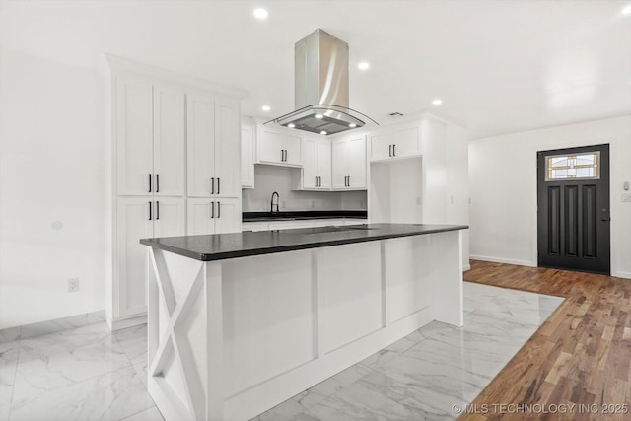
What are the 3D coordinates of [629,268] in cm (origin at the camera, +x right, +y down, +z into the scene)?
(468, 87, 496)

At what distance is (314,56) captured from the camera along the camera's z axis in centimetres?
255

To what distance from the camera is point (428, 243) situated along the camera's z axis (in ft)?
10.4

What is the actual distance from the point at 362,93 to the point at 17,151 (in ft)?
11.1

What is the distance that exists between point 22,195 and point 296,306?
2708mm

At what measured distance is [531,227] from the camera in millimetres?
5910

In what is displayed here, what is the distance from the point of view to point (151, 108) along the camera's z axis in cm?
317

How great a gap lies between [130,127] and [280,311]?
2.29 m

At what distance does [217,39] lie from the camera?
2666mm

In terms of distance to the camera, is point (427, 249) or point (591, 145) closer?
point (427, 249)

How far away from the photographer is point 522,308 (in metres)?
3.61

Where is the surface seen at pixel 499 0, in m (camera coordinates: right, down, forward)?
(1.22, -1.39, 2.20)

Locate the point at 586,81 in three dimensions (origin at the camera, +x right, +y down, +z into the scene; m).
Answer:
(2.93, -1.40, 3.61)

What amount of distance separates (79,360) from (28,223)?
138 centimetres

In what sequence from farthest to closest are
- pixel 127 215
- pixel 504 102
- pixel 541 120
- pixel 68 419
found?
pixel 541 120, pixel 504 102, pixel 127 215, pixel 68 419

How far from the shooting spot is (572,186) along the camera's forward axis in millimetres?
5484

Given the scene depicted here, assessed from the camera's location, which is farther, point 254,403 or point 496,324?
point 496,324

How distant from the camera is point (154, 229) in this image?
3188 mm

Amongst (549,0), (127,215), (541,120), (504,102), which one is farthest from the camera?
(541,120)

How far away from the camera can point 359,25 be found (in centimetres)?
246

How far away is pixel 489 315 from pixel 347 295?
189 cm

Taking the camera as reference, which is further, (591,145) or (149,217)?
(591,145)

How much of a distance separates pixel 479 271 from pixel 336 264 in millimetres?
4232
